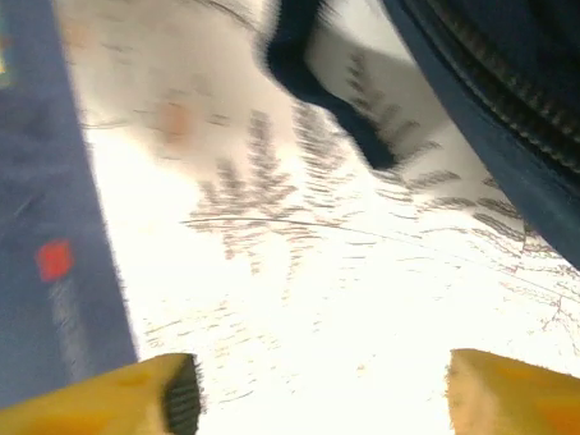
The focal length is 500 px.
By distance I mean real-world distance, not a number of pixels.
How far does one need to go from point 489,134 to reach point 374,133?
0.108ft

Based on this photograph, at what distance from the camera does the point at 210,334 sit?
18.8 cm

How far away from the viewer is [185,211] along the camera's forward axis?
0.592 ft

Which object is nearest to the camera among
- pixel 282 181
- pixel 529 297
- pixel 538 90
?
pixel 538 90

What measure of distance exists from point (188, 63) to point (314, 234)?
0.071m

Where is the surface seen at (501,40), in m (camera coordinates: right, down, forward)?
(0.048, -0.040, 0.109)

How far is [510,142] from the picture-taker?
0.365ft

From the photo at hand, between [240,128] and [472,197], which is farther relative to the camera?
[240,128]

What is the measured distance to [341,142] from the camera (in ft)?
0.471

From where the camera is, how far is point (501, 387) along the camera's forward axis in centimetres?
7.4

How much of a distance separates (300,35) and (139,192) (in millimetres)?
88

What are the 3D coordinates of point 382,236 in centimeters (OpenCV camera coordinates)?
(2.7, 0.5, 14.4)

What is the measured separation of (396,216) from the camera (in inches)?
5.52

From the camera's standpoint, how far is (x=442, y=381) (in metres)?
0.145

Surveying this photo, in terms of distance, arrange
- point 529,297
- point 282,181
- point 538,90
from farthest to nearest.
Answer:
point 282,181 → point 529,297 → point 538,90

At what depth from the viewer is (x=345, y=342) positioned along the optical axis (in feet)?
0.520

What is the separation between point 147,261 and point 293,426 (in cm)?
8.1

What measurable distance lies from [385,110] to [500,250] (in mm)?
48

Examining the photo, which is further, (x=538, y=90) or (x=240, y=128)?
(x=240, y=128)

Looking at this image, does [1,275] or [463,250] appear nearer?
[1,275]

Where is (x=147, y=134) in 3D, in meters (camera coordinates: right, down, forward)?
(-0.051, -0.030, 0.182)

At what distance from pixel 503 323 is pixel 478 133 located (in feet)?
0.168

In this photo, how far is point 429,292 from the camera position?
0.461 feet
